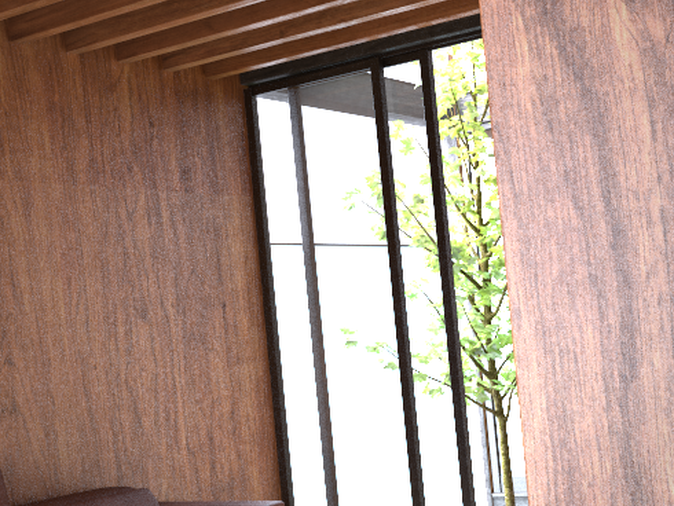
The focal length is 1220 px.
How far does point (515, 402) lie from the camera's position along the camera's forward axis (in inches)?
290

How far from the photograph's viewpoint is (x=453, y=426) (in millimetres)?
5281

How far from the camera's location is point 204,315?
545 cm

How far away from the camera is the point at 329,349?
5.60 metres

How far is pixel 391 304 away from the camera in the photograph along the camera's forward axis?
5.41 metres

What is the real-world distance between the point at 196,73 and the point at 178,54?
24 centimetres

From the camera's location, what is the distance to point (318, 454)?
18.5 feet

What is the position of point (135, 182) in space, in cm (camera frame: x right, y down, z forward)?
(-85, -30, 519)

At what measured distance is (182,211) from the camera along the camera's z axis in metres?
5.41

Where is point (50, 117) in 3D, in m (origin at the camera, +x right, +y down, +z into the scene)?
(-1.12, -0.53, 4.85)

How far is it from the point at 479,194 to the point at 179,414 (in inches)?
80.8

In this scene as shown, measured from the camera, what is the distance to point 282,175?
5756 millimetres

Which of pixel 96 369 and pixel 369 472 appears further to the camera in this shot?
pixel 369 472

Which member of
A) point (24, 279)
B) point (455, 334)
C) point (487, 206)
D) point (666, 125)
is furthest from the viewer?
point (487, 206)

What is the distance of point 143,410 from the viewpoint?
507 centimetres

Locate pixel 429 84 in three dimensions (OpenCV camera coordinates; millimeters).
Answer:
(406, -733, 5333)

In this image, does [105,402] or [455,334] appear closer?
[105,402]

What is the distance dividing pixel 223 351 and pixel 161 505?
99cm

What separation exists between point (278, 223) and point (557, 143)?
4.97 m

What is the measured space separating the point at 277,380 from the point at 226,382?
1.06 ft

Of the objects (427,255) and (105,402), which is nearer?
(105,402)

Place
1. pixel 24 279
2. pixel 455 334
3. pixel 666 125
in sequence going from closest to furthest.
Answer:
1. pixel 666 125
2. pixel 24 279
3. pixel 455 334

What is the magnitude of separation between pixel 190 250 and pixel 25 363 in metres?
1.06
